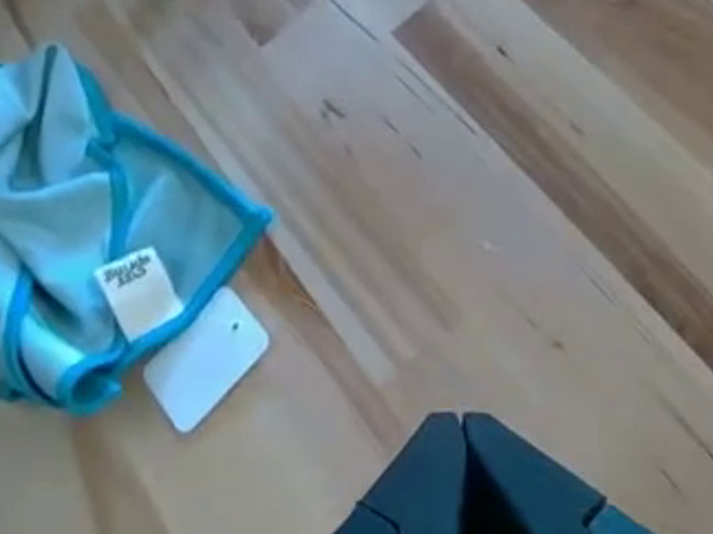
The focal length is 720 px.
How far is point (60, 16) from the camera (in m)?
0.350
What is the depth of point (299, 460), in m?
0.252
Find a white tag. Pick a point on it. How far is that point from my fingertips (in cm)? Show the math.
Where the fingertips would meet: pixel (470, 444), depth ≈ 10.9 cm
White tag: pixel (133, 290), depth ≈ 27.6 cm
Ahead = object depth - fingertip depth = 27.6 - 10.9 = 16.7 cm
Right of the fingertips ≈ -11.5 cm
Down from the fingertips ≈ -3.1 cm
Distance = √(ahead² + right² + down²) = √(16.7² + (-11.5)² + (-3.1)²) = 20.5 cm
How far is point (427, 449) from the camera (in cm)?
8.9
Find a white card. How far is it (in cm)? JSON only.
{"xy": [204, 365], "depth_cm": 27.2}
